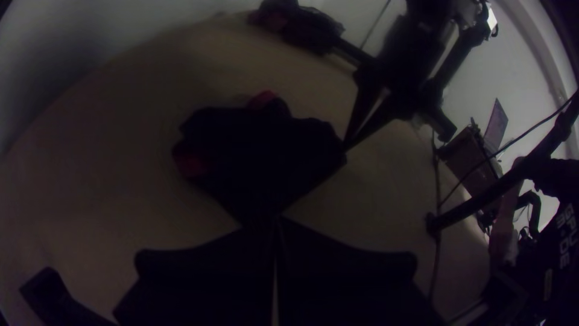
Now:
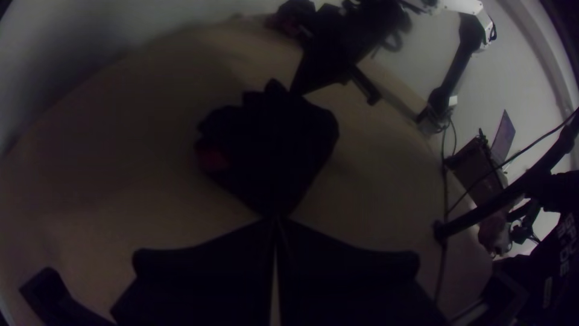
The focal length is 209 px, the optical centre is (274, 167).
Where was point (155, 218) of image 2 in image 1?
[140, 224]
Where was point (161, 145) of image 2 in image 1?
[144, 150]
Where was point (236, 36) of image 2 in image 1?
[219, 35]
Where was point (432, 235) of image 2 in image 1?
[424, 228]
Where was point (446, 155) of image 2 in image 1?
[437, 145]
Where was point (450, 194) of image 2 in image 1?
[443, 185]
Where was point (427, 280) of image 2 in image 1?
[421, 275]
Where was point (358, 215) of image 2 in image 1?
[346, 212]
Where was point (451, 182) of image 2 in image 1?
[443, 173]
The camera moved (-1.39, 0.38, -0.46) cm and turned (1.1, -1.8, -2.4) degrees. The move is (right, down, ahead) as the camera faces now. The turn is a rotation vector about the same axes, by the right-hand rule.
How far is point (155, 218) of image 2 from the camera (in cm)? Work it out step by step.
Match in image 1: (140, 224)
Lens distortion: too large to triangulate
Depth by eye ≈ 19.7 cm
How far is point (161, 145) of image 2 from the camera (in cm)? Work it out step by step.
Match in image 1: (144, 150)
Lens distortion: too large to triangulate
Depth by eye ≈ 24.6 cm
